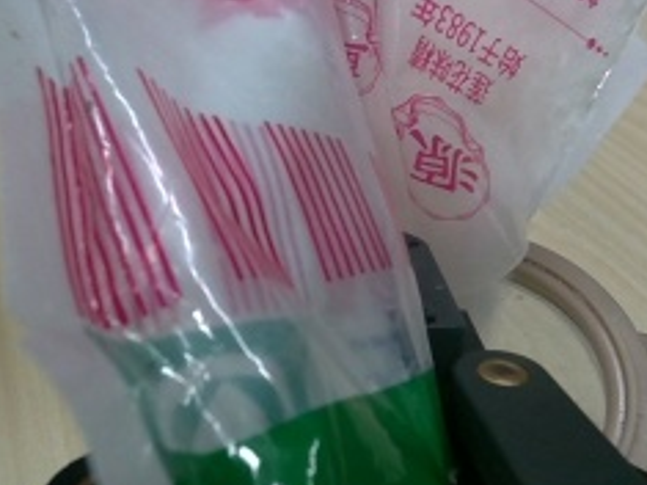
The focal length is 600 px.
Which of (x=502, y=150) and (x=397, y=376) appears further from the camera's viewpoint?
(x=502, y=150)

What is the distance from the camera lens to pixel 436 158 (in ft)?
0.396

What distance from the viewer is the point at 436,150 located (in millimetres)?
121

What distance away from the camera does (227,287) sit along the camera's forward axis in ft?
0.223

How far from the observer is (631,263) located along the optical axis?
248mm

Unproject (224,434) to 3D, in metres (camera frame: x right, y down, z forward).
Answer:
(-0.010, 0.020, 0.062)

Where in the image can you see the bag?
(213, 186)

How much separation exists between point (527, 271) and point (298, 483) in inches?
3.61

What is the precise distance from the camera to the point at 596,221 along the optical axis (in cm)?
26.3

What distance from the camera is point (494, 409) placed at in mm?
67

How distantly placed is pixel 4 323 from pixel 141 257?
245 millimetres

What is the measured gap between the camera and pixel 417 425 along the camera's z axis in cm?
7.0

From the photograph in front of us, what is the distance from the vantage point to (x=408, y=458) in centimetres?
6.8

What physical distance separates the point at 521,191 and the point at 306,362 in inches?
3.20

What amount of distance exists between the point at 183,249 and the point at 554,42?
91mm

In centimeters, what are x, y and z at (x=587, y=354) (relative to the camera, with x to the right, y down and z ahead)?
(6.1, 2.6, 13.9)

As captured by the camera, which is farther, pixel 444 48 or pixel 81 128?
pixel 444 48

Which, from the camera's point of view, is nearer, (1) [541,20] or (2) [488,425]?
(2) [488,425]
